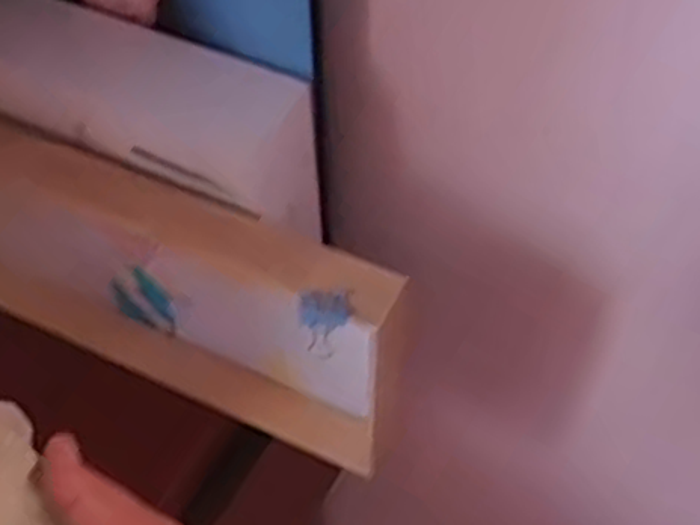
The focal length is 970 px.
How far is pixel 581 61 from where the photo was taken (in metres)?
0.452

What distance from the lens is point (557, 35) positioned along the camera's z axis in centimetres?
44.4

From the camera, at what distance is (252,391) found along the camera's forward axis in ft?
2.245

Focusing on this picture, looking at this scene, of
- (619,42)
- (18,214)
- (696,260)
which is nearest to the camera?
(619,42)

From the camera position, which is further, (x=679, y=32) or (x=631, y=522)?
(x=631, y=522)

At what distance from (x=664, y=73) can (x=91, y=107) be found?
1.126ft

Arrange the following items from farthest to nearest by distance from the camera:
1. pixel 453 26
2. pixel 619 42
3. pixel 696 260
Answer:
pixel 696 260 → pixel 453 26 → pixel 619 42

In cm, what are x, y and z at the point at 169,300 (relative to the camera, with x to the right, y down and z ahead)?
(-12.7, 2.7, 67.9)

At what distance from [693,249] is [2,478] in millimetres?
379

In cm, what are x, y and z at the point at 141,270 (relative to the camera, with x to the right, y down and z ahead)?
(-14.5, 0.6, 66.7)

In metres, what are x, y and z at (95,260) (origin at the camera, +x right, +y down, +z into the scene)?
(-0.182, -0.002, 0.689)

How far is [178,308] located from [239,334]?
5.0 centimetres

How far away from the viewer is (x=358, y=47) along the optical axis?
567 millimetres

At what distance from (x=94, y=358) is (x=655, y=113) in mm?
448

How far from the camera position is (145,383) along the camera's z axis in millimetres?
724

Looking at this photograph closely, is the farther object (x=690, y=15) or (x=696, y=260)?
(x=696, y=260)

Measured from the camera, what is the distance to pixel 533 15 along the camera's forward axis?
0.443 metres

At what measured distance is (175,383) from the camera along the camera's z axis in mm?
701

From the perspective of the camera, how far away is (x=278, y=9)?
1.780 feet

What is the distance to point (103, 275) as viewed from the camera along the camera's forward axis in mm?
696

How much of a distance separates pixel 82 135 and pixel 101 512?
12.56 inches

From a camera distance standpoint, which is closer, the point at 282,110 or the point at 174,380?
the point at 282,110
